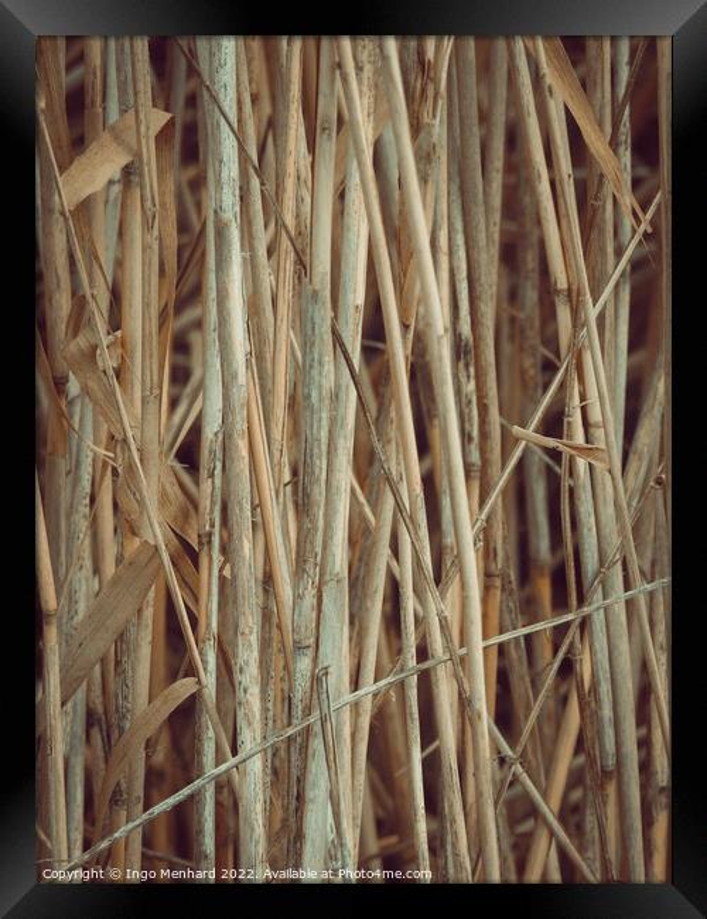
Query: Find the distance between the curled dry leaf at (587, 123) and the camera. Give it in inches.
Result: 19.5 inches
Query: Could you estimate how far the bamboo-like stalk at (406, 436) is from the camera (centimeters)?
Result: 44.4 centimeters
